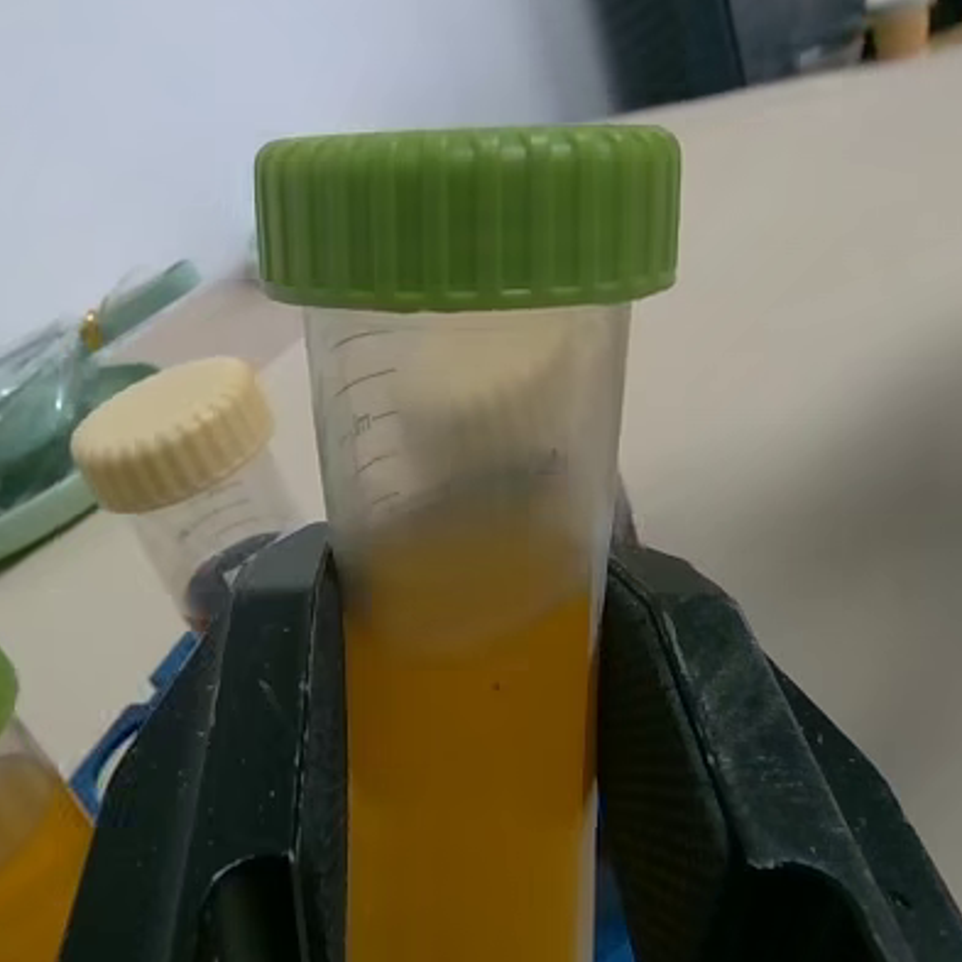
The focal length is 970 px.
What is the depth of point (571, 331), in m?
0.072
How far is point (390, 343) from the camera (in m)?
0.073
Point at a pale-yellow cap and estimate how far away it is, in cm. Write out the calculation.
Pixel: (179, 432)
Endpoints: (86, 478), (261, 391)
Apparent size = √((261 − 86)² + (478 − 391)²) = 195 px
Real size ≈ 3.3 cm
Distance = focal length × real size ÷ apparent size = 970 × 3.3 ÷ 195 = 16.4 cm
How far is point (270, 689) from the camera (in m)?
0.070
